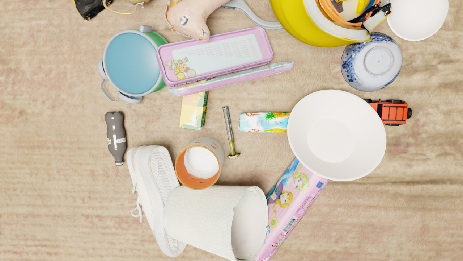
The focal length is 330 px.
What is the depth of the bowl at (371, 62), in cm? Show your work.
Edges: (341, 61), (402, 61)
Actual size ≈ 11.4 cm
Size in pixels = 402 − 341 = 61 px
Depth = focal length × actual size ÷ size in pixels = 330 × 11.4 ÷ 61 = 61.7 cm
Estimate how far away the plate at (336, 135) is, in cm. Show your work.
Edges: (287, 135), (386, 135)
Actual size ≈ 18.0 cm
Size in pixels = 386 − 287 = 99 px
Depth = focal length × actual size ÷ size in pixels = 330 × 18.0 ÷ 99 = 60.0 cm
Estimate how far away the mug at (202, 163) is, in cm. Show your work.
Edges: (199, 137), (199, 189)
Actual size ≈ 9.9 cm
Size in pixels = 189 − 137 = 52 px
Depth = focal length × actual size ÷ size in pixels = 330 × 9.9 ÷ 52 = 62.8 cm
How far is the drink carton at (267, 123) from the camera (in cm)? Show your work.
Edges: (239, 122), (287, 122)
Actual size ≈ 9.4 cm
Size in pixels = 287 − 239 = 48 px
Depth = focal length × actual size ÷ size in pixels = 330 × 9.4 ÷ 48 = 64.6 cm
